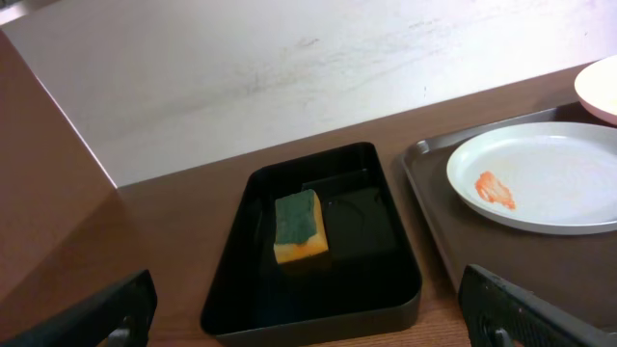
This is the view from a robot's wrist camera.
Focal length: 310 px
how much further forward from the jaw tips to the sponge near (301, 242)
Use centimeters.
19.6 cm.
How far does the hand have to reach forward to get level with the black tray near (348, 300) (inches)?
5.3 in.
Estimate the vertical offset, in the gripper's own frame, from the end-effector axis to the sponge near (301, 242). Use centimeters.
Down by 13.9 cm.
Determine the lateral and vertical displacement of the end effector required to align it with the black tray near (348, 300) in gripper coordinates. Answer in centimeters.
Right by 3.7 cm, then down by 15.7 cm.
